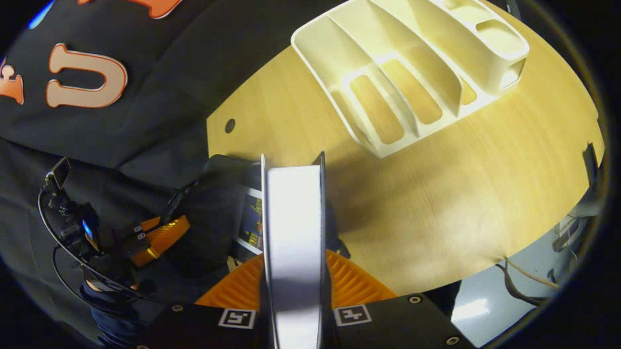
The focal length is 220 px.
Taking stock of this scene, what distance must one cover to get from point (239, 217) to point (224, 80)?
0.483m

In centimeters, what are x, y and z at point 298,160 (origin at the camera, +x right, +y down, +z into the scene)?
(-2.5, -3.4, 47.1)

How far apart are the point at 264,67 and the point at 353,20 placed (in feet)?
1.366

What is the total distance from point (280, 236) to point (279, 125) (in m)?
0.449

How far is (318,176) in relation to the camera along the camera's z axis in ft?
0.398

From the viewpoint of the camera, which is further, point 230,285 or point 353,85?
point 353,85

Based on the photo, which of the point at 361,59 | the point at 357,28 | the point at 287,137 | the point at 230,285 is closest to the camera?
the point at 230,285

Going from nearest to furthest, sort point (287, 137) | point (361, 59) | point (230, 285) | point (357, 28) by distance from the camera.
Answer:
1. point (230, 285)
2. point (357, 28)
3. point (361, 59)
4. point (287, 137)

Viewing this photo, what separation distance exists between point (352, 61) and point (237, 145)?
425mm

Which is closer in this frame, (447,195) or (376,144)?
(447,195)

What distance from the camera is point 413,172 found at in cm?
33.5

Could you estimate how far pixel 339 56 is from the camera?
13.57 inches

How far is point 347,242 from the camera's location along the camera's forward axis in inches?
15.15

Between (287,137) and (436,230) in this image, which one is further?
(287,137)

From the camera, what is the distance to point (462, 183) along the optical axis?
283 mm

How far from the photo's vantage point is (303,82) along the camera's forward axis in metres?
0.499

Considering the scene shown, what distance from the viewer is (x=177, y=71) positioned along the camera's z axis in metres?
0.446

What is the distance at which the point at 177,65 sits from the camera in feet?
1.393

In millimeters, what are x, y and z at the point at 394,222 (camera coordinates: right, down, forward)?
(148, 95, 341)

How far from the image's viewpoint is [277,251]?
116 millimetres

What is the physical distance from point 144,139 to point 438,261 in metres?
1.044

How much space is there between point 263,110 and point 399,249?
1.691 feet

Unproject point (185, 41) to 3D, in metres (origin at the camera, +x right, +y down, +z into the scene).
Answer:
(-0.298, -0.374, 0.356)
